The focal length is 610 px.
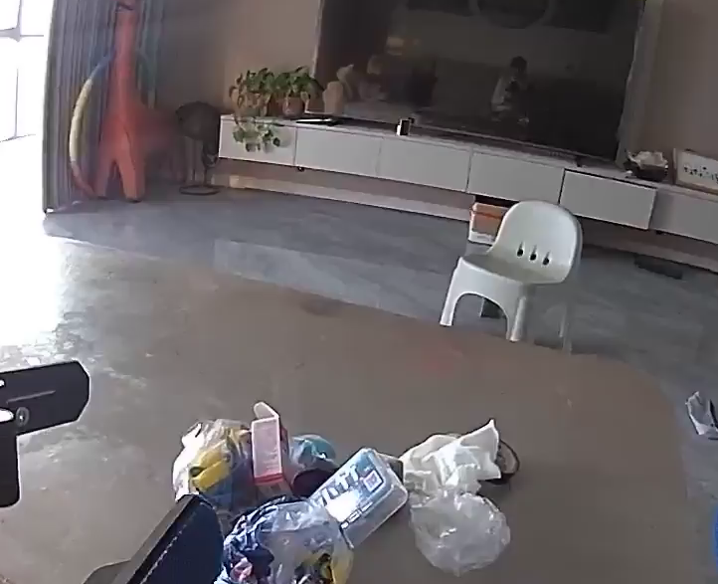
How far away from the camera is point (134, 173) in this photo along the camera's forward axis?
3.188 meters

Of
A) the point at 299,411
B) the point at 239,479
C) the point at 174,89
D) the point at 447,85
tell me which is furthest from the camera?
the point at 174,89

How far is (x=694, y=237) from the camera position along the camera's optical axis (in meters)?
2.754

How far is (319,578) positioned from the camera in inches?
14.66

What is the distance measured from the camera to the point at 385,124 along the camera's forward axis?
310.7 centimetres

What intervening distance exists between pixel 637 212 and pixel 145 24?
2916 millimetres

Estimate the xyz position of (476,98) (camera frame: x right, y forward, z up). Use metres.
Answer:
(0.574, 2.978, 0.991)

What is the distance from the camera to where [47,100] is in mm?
2725

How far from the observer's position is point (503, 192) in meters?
2.938

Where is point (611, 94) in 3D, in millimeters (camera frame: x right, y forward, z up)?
(1222, 2764, 1015)

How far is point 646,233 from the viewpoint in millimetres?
2901

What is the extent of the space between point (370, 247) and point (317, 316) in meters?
1.868

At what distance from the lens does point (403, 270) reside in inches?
98.93

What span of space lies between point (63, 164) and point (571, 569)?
3195 mm

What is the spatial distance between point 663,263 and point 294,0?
97.21 inches

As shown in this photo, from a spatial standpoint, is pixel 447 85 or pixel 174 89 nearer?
pixel 447 85

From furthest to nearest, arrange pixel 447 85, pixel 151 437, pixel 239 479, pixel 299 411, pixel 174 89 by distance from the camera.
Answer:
pixel 174 89 > pixel 447 85 > pixel 299 411 > pixel 151 437 > pixel 239 479

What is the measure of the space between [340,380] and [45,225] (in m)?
2.610

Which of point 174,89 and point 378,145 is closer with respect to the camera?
point 378,145

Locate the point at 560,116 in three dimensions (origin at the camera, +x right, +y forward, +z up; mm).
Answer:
(984, 2875, 897)

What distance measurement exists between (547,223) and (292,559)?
159.3 centimetres

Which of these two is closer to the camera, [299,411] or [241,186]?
[299,411]

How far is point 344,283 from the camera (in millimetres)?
2329
